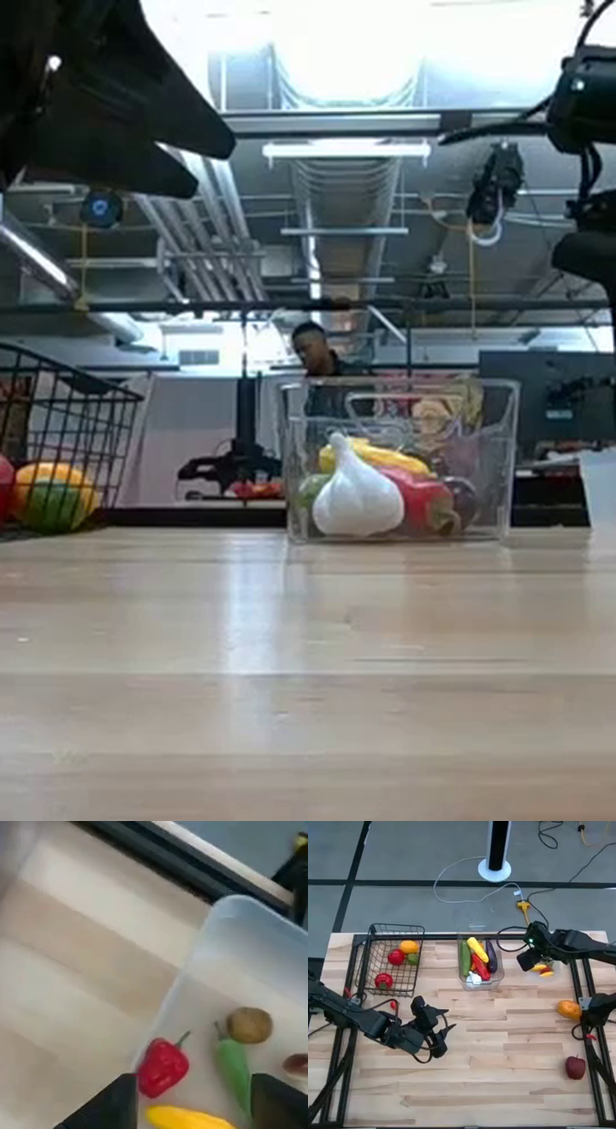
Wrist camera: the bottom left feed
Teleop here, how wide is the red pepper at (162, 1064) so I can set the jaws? approximately 26 millimetres
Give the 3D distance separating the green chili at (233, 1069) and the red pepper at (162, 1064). approximately 47 millimetres
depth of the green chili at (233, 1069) approximately 245 millimetres
